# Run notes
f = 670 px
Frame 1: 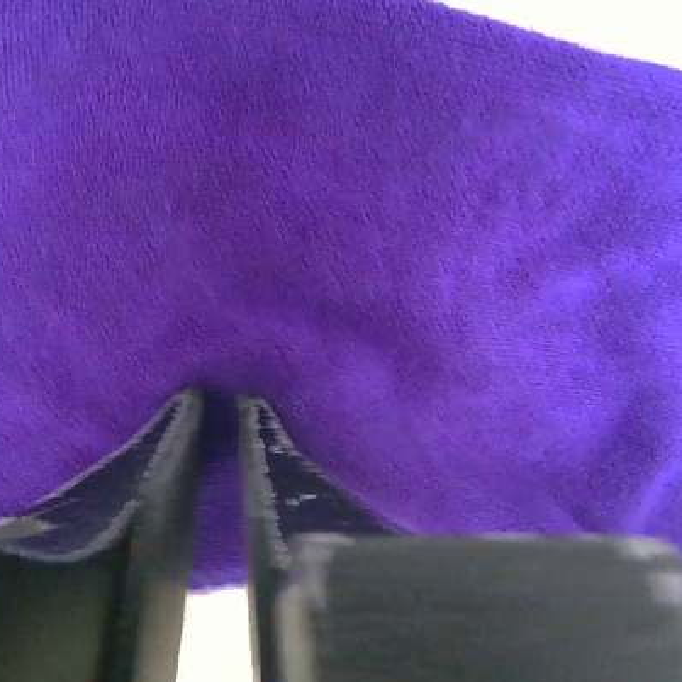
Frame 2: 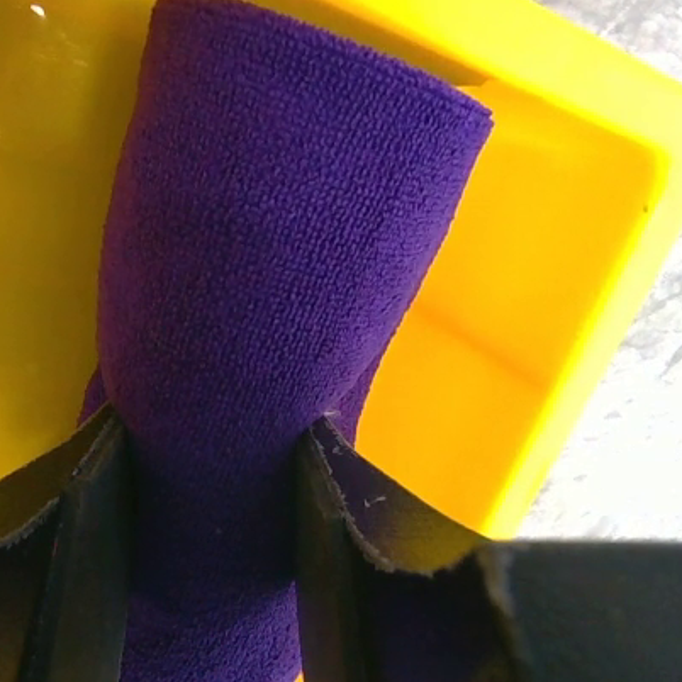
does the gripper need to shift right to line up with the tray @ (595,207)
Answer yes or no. yes
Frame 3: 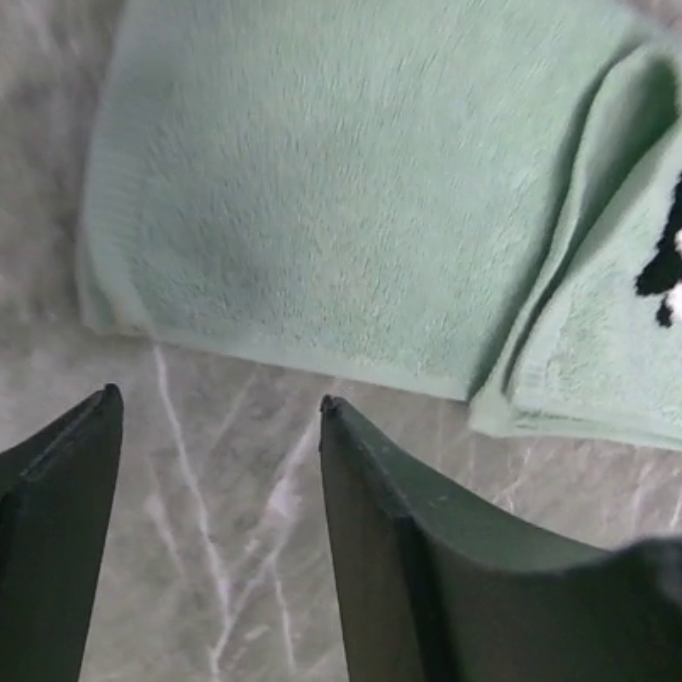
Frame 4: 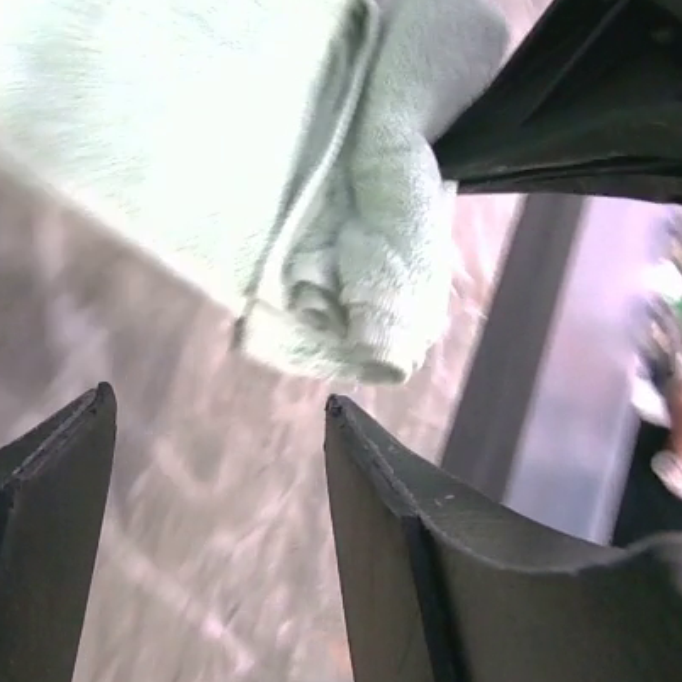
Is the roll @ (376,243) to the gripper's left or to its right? right
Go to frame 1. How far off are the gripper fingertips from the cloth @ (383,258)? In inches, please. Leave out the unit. 2.0
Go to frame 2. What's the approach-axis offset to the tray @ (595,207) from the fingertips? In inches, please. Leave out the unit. 1.0
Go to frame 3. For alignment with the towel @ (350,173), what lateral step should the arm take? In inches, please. right 1.4
